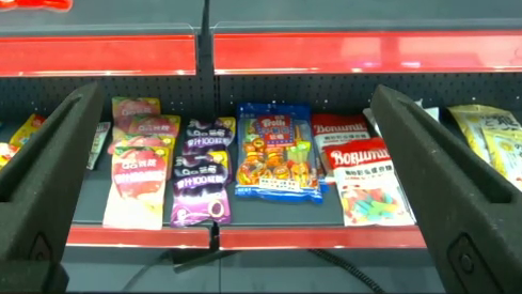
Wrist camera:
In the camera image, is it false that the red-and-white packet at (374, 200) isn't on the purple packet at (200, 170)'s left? No
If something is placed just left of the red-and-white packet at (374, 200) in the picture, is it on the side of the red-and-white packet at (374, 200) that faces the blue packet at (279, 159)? Yes
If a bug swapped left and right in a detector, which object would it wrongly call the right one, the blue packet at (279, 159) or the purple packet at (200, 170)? The purple packet
